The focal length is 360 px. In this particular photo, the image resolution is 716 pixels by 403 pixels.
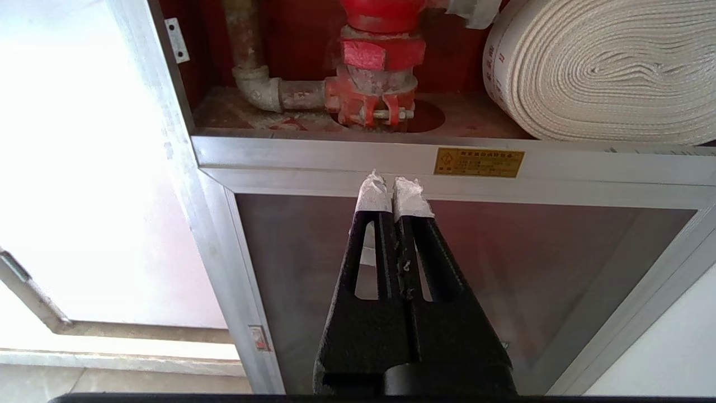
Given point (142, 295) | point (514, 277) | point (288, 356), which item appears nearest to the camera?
point (514, 277)

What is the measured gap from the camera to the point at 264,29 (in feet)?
1.318

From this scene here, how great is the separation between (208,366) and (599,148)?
1.152 meters

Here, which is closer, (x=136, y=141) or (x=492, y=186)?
(x=492, y=186)

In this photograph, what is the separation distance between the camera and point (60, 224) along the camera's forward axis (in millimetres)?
778

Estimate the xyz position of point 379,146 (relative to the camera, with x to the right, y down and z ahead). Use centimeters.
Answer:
(2.1, -5.9, 37.9)

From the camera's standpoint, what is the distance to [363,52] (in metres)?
0.367

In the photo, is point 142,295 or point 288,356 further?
point 142,295

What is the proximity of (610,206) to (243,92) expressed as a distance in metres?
0.447

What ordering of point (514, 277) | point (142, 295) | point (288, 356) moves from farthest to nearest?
point (142, 295) → point (288, 356) → point (514, 277)

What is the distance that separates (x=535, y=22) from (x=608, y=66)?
9.2 cm

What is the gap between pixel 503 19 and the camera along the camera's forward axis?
1.213ft

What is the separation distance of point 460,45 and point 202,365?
3.656ft

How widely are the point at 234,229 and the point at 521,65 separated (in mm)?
379

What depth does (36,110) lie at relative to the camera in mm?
607

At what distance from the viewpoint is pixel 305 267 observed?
508mm

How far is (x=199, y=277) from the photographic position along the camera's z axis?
87.8 centimetres

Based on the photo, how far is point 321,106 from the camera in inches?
17.01

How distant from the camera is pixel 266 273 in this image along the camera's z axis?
1.708 ft

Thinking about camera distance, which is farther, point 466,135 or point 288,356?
point 288,356

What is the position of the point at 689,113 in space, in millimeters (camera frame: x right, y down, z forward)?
(347, -94, 376)

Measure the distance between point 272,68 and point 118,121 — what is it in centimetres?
33.4

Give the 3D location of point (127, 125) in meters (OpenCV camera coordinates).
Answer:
(-0.400, -0.133, 0.619)
